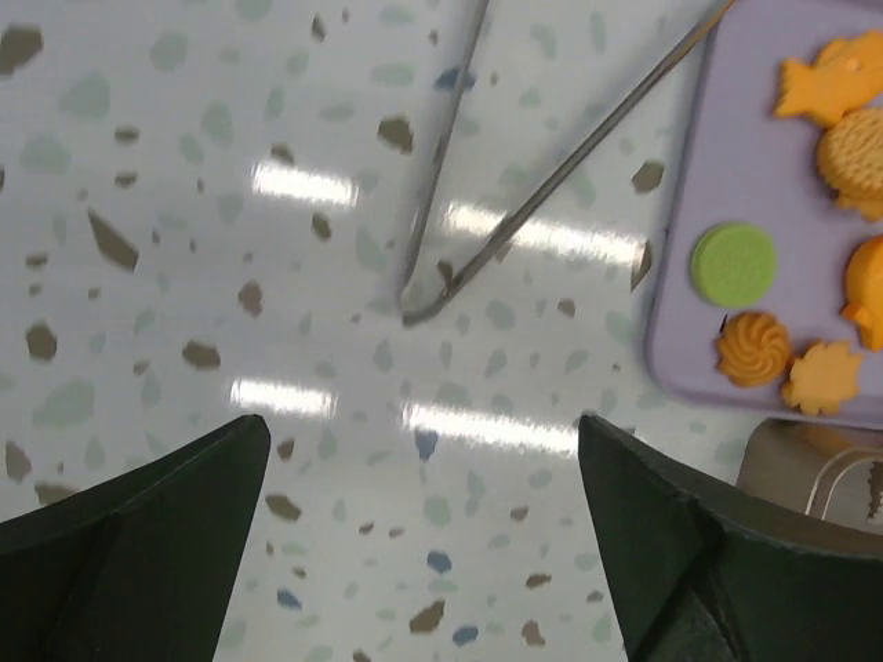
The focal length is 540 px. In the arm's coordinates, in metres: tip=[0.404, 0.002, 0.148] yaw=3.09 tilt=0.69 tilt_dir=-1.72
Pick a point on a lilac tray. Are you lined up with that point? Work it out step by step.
Lilac tray: pixel (749, 164)
Where the gripper would land, going straight down: (410, 343)
Error right in the image ≈ 0.177 m
Error up in the image ≈ 0.094 m
Image right, in the arm's axes = (cos(yaw), sin(yaw)) = (cos(3.09), sin(3.09)) = (-0.999, 0.052)
Image up, in the arm's axes = (-sin(yaw), cos(yaw)) = (-0.052, -0.999)
Move = error right × image right + error up × image up = 0.177 × (-0.999, 0.052) + 0.094 × (-0.052, -0.999) = (-0.182, -0.085) m
Goal = tip + move = (0.404, 0.002) + (-0.182, -0.085) = (0.222, -0.083) m
Distance to move = √((-0.182)² + (-0.085)²) = 0.201 m
Lined up (within 0.02 m)? 0.201 ≥ 0.02, so no
